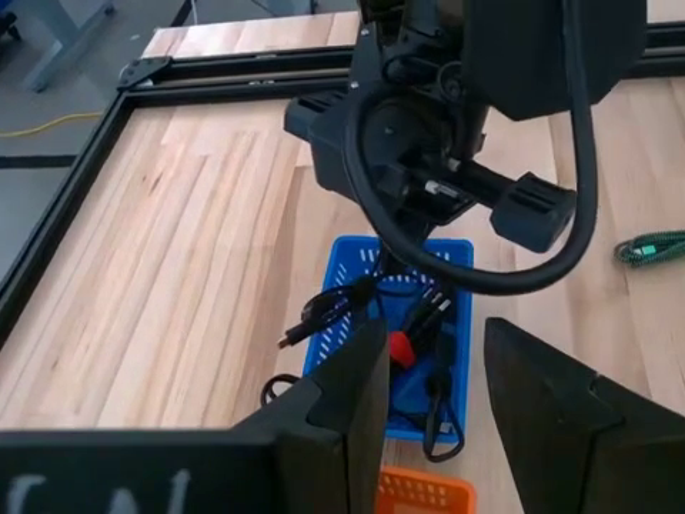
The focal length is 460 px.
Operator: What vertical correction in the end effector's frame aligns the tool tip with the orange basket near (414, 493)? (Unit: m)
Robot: down by 0.186
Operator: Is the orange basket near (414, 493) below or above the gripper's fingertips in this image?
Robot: below
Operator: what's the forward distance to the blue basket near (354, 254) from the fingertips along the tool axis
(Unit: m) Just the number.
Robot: 0.271
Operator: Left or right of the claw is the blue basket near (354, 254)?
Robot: left
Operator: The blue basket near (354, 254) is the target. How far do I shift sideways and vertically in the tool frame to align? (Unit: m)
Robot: left by 0.047 and down by 0.072
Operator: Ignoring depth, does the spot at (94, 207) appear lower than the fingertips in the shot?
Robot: no
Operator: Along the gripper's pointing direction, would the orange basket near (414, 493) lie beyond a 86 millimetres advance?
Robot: yes
